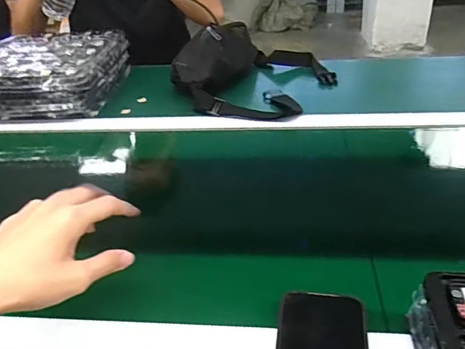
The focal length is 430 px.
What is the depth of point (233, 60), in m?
0.821
